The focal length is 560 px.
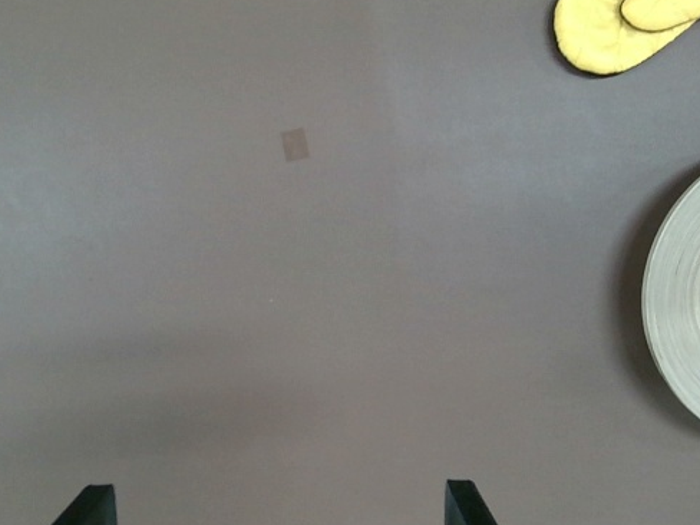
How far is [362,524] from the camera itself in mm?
577

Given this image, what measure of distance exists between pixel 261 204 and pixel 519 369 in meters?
0.310

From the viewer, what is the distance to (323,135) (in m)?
0.553

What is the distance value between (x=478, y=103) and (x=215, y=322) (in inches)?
13.35

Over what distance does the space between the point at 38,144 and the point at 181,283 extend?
0.203 metres

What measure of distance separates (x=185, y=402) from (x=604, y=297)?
440 mm

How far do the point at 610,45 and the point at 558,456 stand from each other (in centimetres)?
40.6

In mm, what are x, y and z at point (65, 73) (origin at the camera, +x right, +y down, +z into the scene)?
(-286, -190, 547)

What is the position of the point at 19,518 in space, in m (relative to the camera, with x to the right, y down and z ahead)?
(-0.361, 0.280, 0.573)

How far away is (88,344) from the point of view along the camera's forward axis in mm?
563

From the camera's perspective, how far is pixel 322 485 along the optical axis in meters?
0.574

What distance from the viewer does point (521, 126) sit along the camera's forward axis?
1.823ft

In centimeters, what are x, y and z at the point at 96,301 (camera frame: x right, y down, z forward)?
(-26.2, 4.1, 56.0)

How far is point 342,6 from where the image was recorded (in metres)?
0.547

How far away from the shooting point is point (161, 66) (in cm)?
54.7

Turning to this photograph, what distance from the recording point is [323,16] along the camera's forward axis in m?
0.547

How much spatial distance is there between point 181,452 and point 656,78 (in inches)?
23.81

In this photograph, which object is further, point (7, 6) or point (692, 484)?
point (692, 484)

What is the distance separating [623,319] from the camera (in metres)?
0.569
